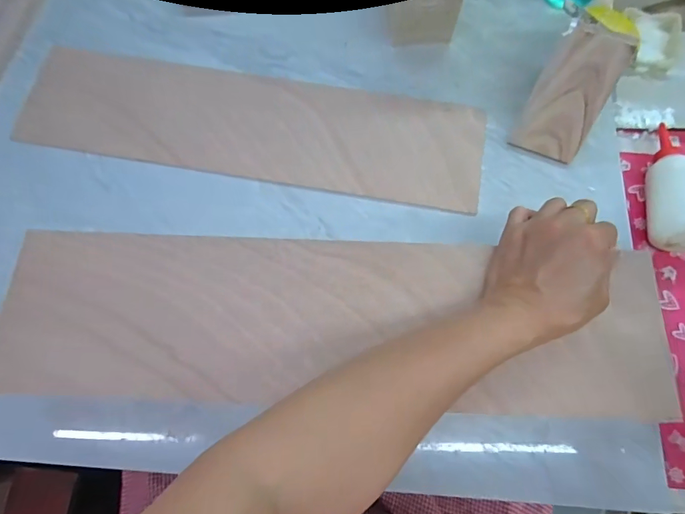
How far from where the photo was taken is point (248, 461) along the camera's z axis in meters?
0.190

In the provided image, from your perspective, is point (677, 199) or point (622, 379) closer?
point (622, 379)

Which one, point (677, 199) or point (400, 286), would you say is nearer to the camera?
point (400, 286)

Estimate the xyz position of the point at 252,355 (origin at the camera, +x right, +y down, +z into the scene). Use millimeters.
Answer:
(-74, 81, 328)

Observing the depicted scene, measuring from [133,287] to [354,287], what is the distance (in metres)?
0.191

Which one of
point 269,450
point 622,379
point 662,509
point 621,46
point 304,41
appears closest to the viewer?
point 269,450

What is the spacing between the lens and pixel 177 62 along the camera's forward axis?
0.499 m

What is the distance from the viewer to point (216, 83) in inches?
19.53

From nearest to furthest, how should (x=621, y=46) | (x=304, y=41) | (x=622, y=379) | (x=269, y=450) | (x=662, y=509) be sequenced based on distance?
(x=269, y=450) < (x=622, y=379) < (x=662, y=509) < (x=621, y=46) < (x=304, y=41)

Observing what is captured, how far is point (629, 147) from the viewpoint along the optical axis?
1.587 feet

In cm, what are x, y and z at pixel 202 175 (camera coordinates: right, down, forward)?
(-16.5, -9.6, 47.0)

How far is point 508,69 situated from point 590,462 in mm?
448

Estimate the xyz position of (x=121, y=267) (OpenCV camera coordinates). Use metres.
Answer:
(-0.194, 0.009, 0.350)

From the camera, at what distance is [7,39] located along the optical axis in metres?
0.523

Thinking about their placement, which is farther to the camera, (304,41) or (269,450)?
(304,41)

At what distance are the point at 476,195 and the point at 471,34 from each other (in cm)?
23.5

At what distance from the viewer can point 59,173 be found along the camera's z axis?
1.520ft

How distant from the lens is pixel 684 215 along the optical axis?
0.413 metres

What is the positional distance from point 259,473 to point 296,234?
28.0 cm

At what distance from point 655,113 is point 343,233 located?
42.4 centimetres

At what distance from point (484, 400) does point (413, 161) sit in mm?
270

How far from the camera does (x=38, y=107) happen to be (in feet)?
1.601

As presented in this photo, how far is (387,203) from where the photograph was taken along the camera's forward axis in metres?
0.450
